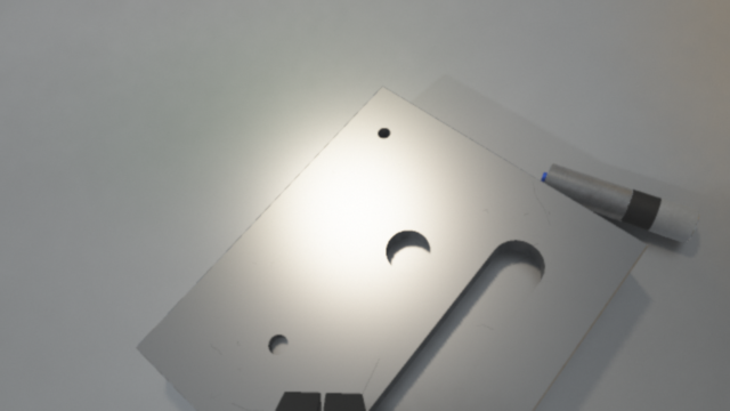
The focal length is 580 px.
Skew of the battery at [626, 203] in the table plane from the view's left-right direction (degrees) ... 26
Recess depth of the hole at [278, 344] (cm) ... 0.3
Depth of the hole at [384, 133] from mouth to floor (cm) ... 0.5
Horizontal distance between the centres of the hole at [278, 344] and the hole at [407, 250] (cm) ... 4.4
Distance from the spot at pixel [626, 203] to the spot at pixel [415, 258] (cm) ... 6.5
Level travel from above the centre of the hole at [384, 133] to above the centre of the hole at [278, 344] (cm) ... 7.2
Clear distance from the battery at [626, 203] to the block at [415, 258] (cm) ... 0.4
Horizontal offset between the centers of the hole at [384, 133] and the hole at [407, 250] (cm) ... 4.0
